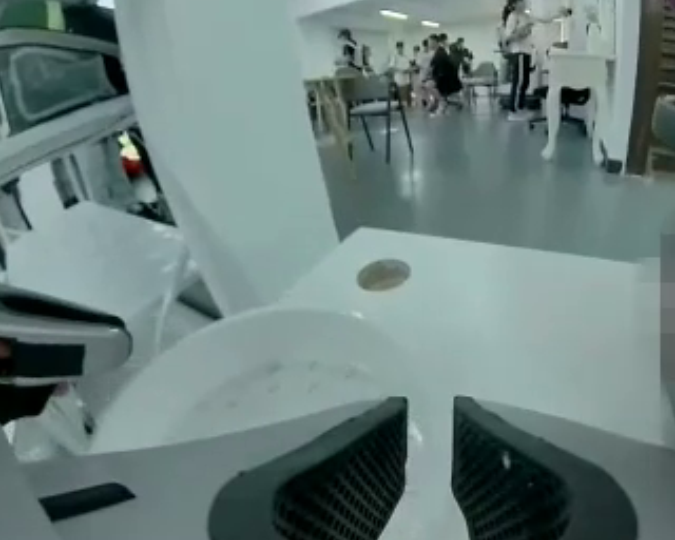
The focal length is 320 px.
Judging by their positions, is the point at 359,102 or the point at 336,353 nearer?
the point at 336,353

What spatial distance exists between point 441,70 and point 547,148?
2618mm

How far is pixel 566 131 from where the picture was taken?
229.5 cm

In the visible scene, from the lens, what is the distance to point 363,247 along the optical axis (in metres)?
0.40

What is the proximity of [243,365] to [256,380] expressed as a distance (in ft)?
0.05

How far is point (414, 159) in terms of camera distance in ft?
8.38

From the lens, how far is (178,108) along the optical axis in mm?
490

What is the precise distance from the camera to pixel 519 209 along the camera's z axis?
149.9 cm

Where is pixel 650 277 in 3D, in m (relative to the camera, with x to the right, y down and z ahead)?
(0.295, 0.013, 0.210)

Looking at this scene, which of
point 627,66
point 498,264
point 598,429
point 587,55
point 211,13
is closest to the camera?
point 598,429

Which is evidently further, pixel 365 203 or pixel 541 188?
pixel 365 203

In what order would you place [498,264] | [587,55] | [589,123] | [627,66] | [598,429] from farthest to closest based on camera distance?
[589,123]
[587,55]
[627,66]
[498,264]
[598,429]

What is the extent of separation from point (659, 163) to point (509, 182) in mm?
1076

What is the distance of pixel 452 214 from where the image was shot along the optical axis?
1661 millimetres

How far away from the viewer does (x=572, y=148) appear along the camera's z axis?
1.96 meters

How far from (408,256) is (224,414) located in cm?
24.2

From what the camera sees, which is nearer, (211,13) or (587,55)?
(211,13)

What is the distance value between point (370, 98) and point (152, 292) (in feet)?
7.07

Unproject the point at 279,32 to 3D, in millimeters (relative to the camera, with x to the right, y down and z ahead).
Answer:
(-130, -431, 516)

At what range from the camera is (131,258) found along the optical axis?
3.307 feet

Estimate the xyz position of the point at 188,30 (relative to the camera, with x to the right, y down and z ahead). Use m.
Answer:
(-0.252, -0.357, 0.422)

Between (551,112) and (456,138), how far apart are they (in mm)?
1138

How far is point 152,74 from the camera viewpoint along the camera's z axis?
472 millimetres
